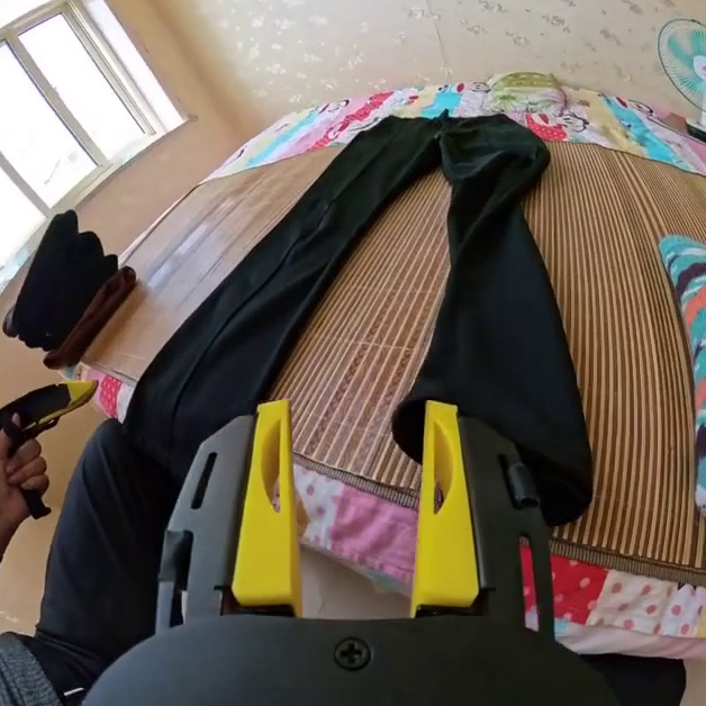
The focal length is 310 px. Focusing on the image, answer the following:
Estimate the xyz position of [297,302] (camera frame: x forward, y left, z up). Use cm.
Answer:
(39.2, 7.0, 6.4)

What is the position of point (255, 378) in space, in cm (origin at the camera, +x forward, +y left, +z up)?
(33.4, 10.7, -2.6)

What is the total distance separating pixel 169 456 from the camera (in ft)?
1.055

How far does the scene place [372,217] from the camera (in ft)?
1.540

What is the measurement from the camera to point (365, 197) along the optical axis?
513 millimetres

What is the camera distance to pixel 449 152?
52.0 centimetres

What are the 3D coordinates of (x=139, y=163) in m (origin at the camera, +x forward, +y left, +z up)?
(1.293, 1.097, 1.052)

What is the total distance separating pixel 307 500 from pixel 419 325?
20.0 cm

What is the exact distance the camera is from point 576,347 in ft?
0.813

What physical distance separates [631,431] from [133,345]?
0.719 metres

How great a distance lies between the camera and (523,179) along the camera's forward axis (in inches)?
16.48

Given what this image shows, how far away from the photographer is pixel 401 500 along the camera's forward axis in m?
0.218

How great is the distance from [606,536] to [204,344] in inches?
18.79

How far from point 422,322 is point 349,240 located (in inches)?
7.69

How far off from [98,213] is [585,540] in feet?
6.338

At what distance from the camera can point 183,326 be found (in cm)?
45.8

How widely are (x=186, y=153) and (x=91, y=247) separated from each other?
1283mm

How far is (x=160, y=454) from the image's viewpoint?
32.9 centimetres
